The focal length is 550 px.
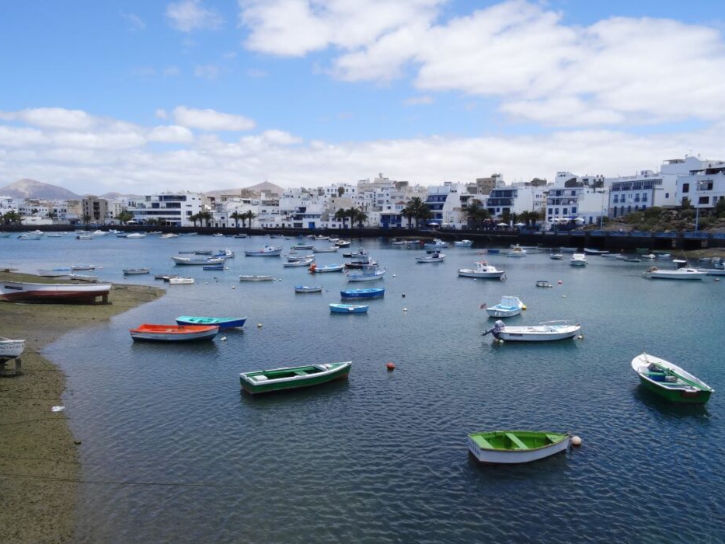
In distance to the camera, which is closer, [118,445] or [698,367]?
[118,445]

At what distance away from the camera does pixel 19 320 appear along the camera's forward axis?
3702 cm

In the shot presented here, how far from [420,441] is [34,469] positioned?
12897 millimetres

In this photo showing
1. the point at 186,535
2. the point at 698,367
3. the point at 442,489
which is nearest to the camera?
the point at 186,535

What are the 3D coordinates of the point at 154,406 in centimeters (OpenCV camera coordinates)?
(-888, 572, 2311)

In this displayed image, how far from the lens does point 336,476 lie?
17859 millimetres

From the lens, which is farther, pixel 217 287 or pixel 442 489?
pixel 217 287

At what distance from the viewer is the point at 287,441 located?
66.8 feet

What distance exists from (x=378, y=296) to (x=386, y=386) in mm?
28546

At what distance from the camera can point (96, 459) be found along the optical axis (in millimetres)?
17956

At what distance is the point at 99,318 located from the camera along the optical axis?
40501 mm

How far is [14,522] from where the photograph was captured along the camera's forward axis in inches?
551

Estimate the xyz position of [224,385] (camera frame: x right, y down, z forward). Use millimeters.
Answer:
(-6670, 5527, 26358)

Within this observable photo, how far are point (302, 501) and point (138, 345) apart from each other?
2053 centimetres

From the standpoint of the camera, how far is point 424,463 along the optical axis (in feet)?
61.5

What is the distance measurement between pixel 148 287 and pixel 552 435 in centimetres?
5135

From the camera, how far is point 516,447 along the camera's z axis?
1912cm

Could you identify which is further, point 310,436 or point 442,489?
point 310,436

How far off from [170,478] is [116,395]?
8.48 meters

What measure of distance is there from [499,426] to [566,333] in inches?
656

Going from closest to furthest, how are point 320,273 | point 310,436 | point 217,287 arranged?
point 310,436
point 217,287
point 320,273

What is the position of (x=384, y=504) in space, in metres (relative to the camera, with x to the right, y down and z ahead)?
(0.64, 6.93, 16.28)

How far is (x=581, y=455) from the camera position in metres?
19.7
